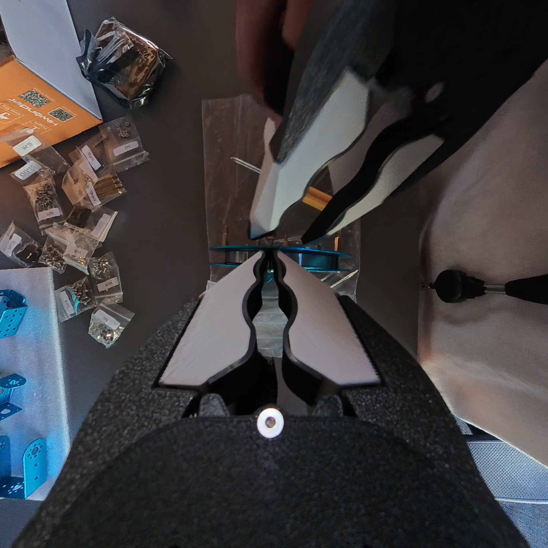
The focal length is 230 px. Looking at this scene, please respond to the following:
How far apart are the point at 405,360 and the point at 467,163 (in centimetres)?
24.0

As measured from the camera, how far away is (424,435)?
0.053 metres

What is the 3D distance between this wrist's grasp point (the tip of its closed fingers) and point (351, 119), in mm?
83

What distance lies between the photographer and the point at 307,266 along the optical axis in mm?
153

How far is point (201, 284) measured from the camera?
0.275 m

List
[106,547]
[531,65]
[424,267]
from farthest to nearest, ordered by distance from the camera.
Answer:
[424,267], [531,65], [106,547]

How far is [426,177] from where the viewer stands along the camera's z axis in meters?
0.267

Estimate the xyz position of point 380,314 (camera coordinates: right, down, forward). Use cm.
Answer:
(11.7, 4.4, 25.5)

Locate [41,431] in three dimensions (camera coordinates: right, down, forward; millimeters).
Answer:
(-308, 209, 305)

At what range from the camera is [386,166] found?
121 millimetres

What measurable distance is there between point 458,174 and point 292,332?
253 millimetres

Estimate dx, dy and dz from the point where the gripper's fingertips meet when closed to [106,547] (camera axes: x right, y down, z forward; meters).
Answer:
(-0.027, 0.058, -0.116)

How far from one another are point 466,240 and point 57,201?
45.6cm

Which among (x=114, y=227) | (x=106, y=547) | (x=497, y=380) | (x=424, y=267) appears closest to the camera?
(x=106, y=547)

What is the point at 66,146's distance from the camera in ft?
0.931

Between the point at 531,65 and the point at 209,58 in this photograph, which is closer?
the point at 531,65

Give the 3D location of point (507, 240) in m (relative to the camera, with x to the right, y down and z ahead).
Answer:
(0.178, -0.026, 0.175)

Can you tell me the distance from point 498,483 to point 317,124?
56.7 cm

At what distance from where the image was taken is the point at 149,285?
282mm

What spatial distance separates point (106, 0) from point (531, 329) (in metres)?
0.531

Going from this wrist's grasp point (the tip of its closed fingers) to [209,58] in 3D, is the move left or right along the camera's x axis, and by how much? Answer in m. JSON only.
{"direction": "left", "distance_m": 0.073}

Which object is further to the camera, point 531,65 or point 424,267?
point 424,267

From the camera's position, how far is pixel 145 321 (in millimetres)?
285

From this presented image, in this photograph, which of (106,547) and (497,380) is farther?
(497,380)

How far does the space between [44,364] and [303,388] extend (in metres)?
0.390

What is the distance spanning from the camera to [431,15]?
68mm

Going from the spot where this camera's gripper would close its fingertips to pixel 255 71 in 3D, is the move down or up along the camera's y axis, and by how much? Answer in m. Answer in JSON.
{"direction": "up", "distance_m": 0.079}
